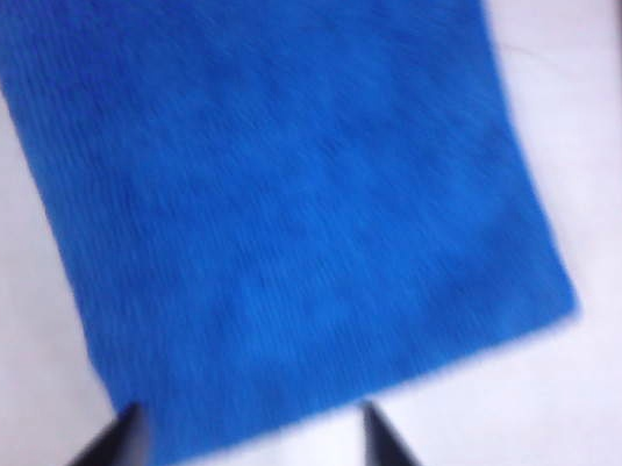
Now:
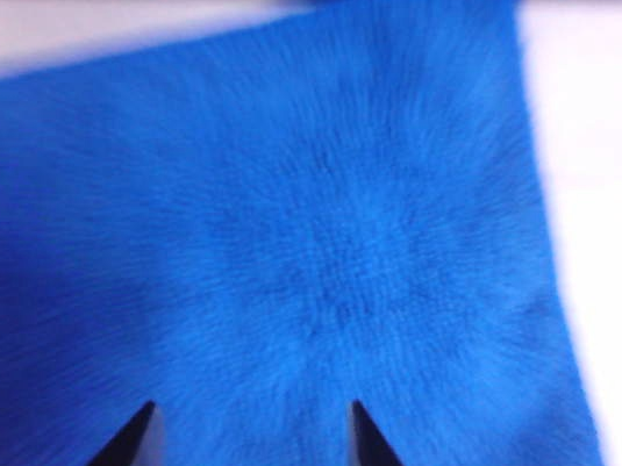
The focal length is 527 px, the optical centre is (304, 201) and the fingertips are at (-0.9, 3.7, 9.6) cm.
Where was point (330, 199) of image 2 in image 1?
[338, 52]
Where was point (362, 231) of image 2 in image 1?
[363, 78]
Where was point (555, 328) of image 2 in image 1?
[508, 148]
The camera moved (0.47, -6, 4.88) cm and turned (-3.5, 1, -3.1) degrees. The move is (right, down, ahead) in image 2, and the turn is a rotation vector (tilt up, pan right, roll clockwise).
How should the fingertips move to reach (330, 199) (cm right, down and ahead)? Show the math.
Same point in image 1: (338, 52)
Lens distortion: small
Without the rotation = (338, 52) rotated by (3.5, -1, 3.1) degrees = (338, 19)
Parallax in y = 19 - 199 = -180 px
Pixels from centre = 19 - 201 = -182 px
Depth = (focal length * move down - pixels from centre * move ahead) / parallax = (527 * (-6) - (-182) * 4.88) / (-180) = (-3162 - (-888.16)) / (-180) = -2273.84 / (-180) = 12.6 cm
Right of the camera = (x - centre x) * depth / focal length = (330 - 304) * 12.6 / 527 = 0.6 cm
Down from the camera = (y - centre y) * depth / focal length = (199 - 201) * 12.6 / 527 = 0.0 cm
Offset = (right, down, depth) - fingertips = (0.6, 0.0, 12.6) - (-0.9, 3.7, 9.6) = (1.5, -3.7, 3.0) cm
Between the fingers? no
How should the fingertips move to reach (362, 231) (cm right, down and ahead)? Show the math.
Same point in image 1: (363, 78)
Lens distortion: small
Without the rotation = (363, 78) rotated by (3.5, -1, 3.1) degrees = (362, 47)
Parallax in y = 47 - 231 = -184 px
Pixels from centre = 47 - 201 = -154 px
Depth = (focal length * move down - pixels from centre * move ahead) / parallax = (527 * (-6) - (-154) * 4.88) / (-184) = (-3162 - (-751.52)) / (-184) = -2410.48 / (-184) = 13.1 cm
Right of the camera = (x - centre x) * depth / focal length = (362 - 304) * 13.1 / 527 = 1.4 cm
Down from the camera = (y - centre y) * depth / focal length = (231 - 201) * 13.1 / 527 = 0.7 cm
Offset = (right, down, depth) - fingertips = (1.4, 0.7, 13.1) - (-0.9, 3.7, 9.6) = (2.3, -3.0, 3.5) cm
Between the fingers? no
